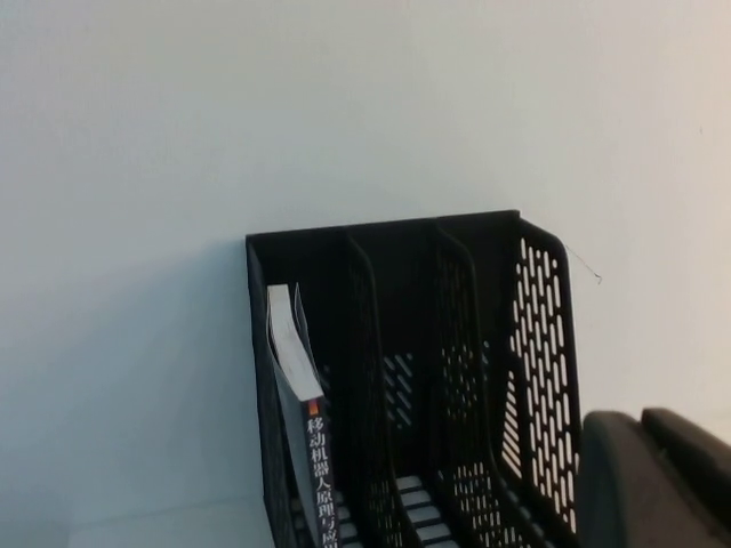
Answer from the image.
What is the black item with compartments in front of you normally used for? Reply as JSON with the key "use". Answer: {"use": "holding books, magazines or files upright"}
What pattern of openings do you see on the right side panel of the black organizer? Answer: Rows of elongated slots
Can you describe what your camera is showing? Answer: A black plastic file holder with slotted dividers stands against a pale wall, with a book bearing Chinese characters on its spine in the left compartment.
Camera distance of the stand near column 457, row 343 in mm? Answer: 596 millimeters.
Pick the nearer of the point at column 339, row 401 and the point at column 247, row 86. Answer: The point at column 247, row 86.
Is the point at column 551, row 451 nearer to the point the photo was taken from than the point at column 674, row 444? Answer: No.
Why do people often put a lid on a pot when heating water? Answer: A lid traps heat and steam, so the water boils faster and uses less energy.
